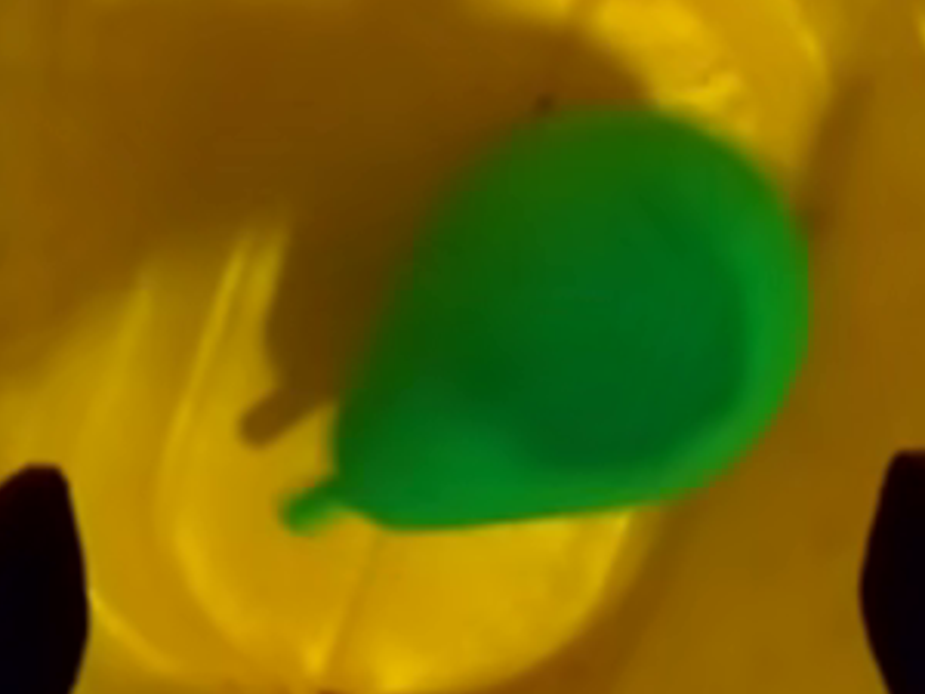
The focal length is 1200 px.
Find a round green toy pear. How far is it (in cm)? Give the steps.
Pixel: (587, 343)
Edges: (502, 519), (696, 127)
Span in pixels = √((696 − 502)² + (519 − 127)²) = 437 px
Real span ≈ 7.9 cm
Depth = focal length × real span / span in pixels = 1200 × 7.9 / 437 = 21.7 cm
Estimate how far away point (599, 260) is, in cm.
20.3
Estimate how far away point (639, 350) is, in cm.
20.3
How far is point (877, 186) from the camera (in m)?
0.23
